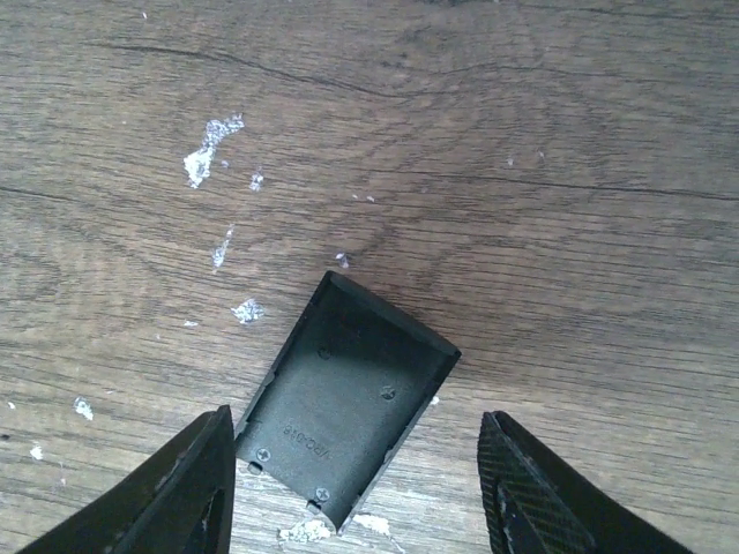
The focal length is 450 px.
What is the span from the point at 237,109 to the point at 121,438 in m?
0.105

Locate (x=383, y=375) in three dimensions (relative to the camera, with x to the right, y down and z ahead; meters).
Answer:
(0.004, 0.025, 0.116)

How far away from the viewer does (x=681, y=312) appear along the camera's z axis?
0.111 meters

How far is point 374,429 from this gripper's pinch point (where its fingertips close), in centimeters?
2.4

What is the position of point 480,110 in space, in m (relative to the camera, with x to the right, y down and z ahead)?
(0.029, -0.042, 0.114)

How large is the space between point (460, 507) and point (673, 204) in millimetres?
97

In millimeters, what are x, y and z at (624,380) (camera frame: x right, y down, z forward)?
(66, 27, 115)

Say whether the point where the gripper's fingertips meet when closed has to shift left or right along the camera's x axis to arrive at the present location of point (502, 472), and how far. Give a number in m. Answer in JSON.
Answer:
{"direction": "right", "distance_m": 0.023}

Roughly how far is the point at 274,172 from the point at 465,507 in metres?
0.106

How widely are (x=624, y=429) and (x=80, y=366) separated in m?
0.157

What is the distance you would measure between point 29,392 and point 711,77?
209 millimetres

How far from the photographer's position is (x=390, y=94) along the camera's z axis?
0.382 ft

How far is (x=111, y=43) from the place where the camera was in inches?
4.96

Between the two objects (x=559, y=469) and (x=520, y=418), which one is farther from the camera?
(x=520, y=418)

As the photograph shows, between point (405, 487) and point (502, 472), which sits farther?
point (405, 487)

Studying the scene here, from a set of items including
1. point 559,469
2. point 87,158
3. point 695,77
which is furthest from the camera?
point 87,158

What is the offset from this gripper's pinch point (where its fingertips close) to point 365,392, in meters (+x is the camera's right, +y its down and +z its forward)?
(-0.002, -0.004, 0.022)

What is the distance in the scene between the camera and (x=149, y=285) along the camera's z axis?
0.131 metres

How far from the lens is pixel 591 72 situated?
109 mm

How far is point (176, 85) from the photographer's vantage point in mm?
125

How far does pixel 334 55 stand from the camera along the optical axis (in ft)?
0.386

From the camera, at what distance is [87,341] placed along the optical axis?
0.136 metres

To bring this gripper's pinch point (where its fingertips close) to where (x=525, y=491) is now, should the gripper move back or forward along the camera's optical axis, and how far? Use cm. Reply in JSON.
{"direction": "back", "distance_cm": 2.6}

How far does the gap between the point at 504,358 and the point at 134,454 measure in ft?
0.375

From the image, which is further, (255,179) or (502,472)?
(255,179)

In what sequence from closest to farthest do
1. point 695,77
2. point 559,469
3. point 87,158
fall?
point 559,469, point 695,77, point 87,158

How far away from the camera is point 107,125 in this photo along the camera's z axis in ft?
0.422
